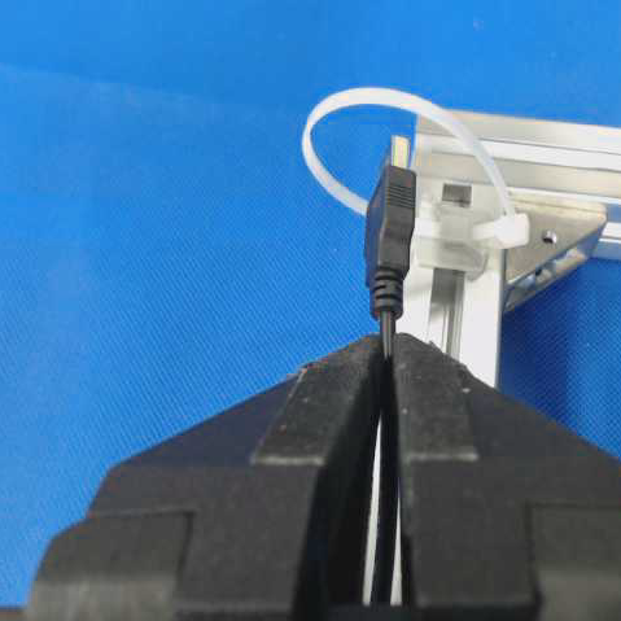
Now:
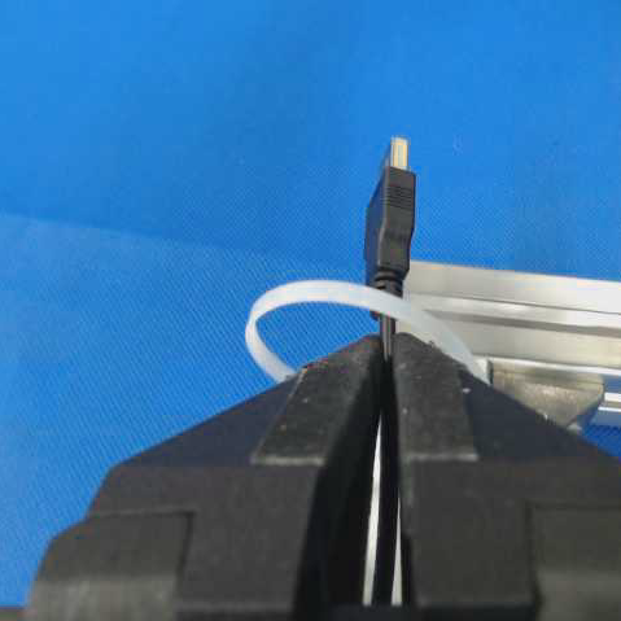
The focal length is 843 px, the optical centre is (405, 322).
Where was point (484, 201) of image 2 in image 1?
[503, 74]
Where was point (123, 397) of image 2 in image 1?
[185, 230]
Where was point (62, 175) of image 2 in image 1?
[123, 45]
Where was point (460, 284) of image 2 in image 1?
[483, 129]
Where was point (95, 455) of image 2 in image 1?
[162, 276]
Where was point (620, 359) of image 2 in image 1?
[620, 192]
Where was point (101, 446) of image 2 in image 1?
[167, 269]
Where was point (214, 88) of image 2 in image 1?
out of view
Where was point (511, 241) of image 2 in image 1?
[527, 108]
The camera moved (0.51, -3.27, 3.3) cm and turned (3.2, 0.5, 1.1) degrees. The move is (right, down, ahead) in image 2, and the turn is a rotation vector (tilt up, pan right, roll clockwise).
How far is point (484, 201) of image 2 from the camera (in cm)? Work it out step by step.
In image 1: (503, 74)
Lens distortion: small
With the camera's turn undone = (503, 74) rotated by (-3.2, -0.5, -1.1) degrees = (490, 123)
Shift in y = 123 − 201 = -78 px
Pixels from centre = 123 − 322 = -199 px
Depth = (focal length × move down − pixels from centre × move ahead) ÷ shift = (843 × (-3.27) − (-199) × 3.3) ÷ (-78) = (-2756.61 − (-656.7)) ÷ (-78) = -2099.91 ÷ (-78) = 26.9 cm
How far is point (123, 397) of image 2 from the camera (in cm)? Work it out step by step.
In image 1: (185, 230)
Lens distortion: small
With the camera's turn undone = (185, 230) rotated by (-3.2, -0.5, -1.1) degrees = (177, 282)
Shift in y = 282 − 397 = -115 px
Pixels from centre = 282 − 322 = -40 px
Depth = (focal length × move down − pixels from centre × move ahead) ÷ shift = (843 × (-3.27) − (-40) × 3.3) ÷ (-115) = (-2756.61 − (-132)) ÷ (-115) = -2624.61 ÷ (-115) = 22.8 cm
